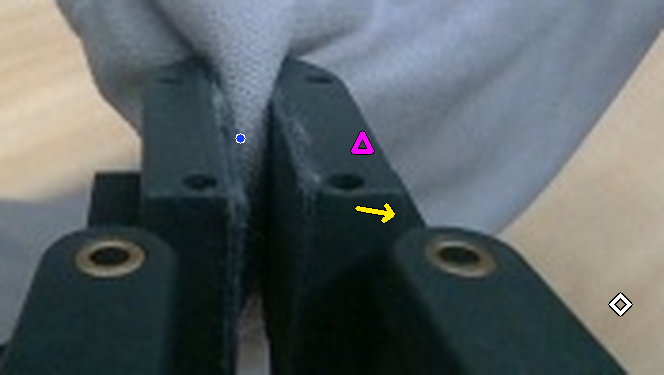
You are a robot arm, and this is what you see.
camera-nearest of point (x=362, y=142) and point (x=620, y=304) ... Point (x=362, y=142).
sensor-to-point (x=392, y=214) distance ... 7.9 cm.
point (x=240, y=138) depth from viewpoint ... 9.6 cm.
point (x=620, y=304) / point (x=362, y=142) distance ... 27.9 cm.
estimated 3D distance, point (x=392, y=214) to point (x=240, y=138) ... 2.5 cm.
